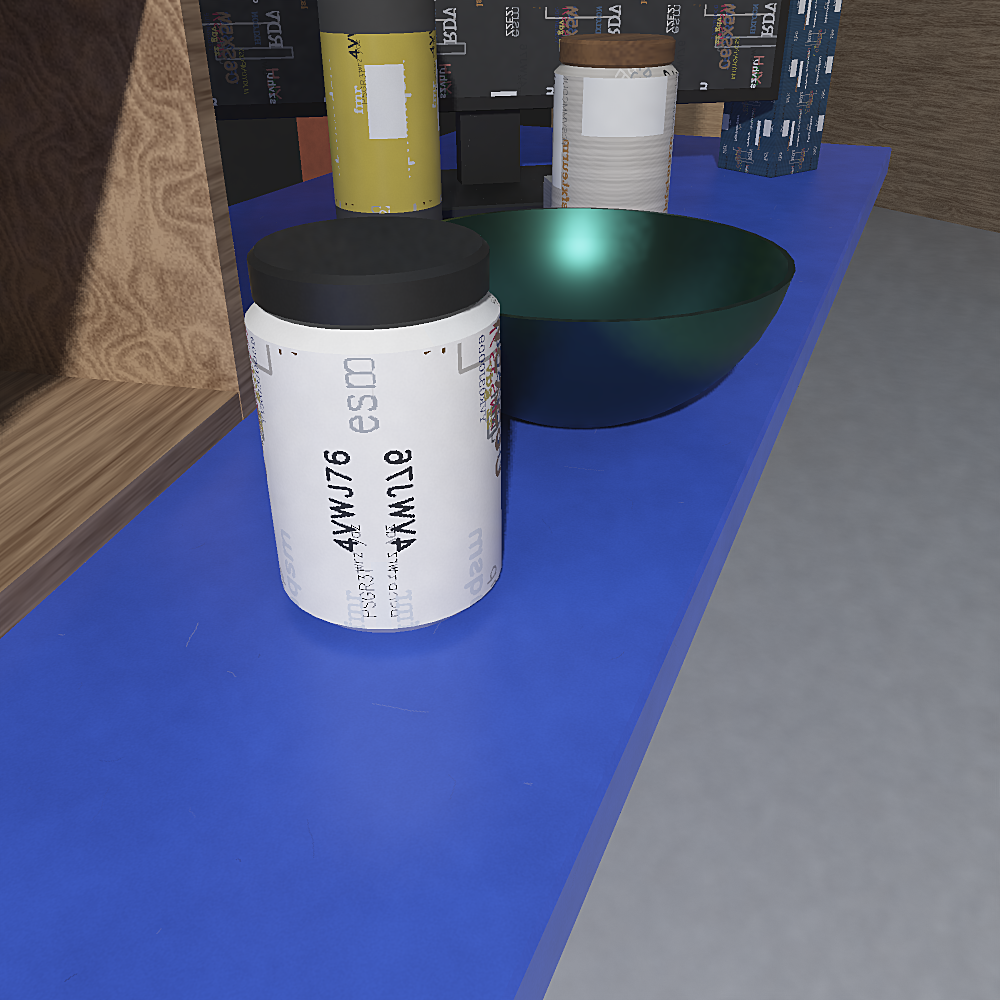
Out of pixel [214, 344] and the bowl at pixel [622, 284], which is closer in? pixel [214, 344]
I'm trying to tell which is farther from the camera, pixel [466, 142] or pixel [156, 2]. pixel [466, 142]
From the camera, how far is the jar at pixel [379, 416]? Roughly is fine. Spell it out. two hundred sixty-four millimetres
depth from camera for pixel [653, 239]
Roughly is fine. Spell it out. five hundred nineteen millimetres
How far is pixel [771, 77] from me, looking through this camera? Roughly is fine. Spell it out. eight hundred eighty millimetres
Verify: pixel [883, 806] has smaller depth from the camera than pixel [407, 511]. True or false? false
